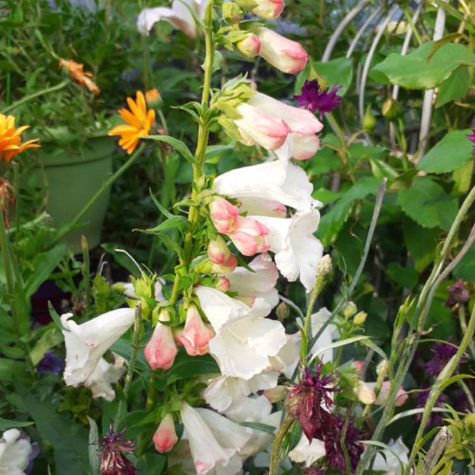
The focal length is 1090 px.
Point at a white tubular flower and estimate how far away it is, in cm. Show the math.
Pixel: (268, 187)
Endpoints: (214, 184), (311, 189)
Size in the image = sqrt((311 - 214)^2 + (189 - 184)^2) = 97 px
Real size ≈ 4.7 cm
Distance from the camera = focal length * real size / size in the image = 1090 * 4.7 / 97 = 52.8 cm
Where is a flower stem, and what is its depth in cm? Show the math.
Pixel: (96, 196)
Endpoints: (49, 246), (144, 146)
Size in the image = sqrt((144 - 49)^2 + (246 - 146)^2) = 138 px
Real size ≈ 9.6 cm
Distance from the camera = focal length * real size / size in the image = 1090 * 9.6 / 138 = 75.8 cm
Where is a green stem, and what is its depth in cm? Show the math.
Pixel: (130, 367)
Endpoints: (116, 430), (139, 303)
Size in the image = sqrt((139 - 116)^2 + (430 - 303)^2) = 129 px
Real size ≈ 6.1 cm
Distance from the camera = focal length * real size / size in the image = 1090 * 6.1 / 129 = 51.5 cm
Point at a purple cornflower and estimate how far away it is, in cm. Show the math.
Pixel: (311, 401)
Endpoints: (308, 441), (318, 363)
Size in the image = sqrt((318 - 308)^2 + (441 - 363)^2) = 79 px
Real size ≈ 3.4 cm
Distance from the camera = focal length * real size / size in the image = 1090 * 3.4 / 79 = 46.9 cm
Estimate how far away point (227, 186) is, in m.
0.522
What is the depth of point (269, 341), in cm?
51.5
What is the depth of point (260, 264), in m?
0.550
